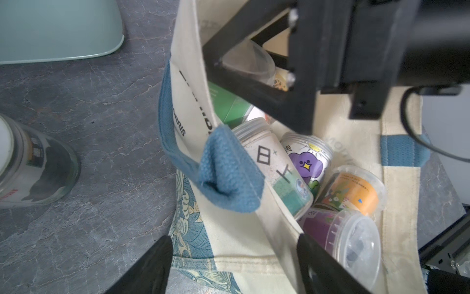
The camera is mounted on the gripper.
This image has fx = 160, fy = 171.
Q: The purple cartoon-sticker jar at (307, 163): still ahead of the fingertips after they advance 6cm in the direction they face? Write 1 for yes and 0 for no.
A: 1
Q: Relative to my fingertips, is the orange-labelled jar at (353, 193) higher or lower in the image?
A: higher
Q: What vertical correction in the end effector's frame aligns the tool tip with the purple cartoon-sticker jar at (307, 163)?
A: down 2.7cm
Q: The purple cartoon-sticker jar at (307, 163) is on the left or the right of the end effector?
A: right
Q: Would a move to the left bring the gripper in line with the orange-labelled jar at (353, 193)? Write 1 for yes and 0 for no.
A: 0
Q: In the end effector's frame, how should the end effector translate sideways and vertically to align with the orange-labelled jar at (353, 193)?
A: right 14.2cm and down 4.3cm
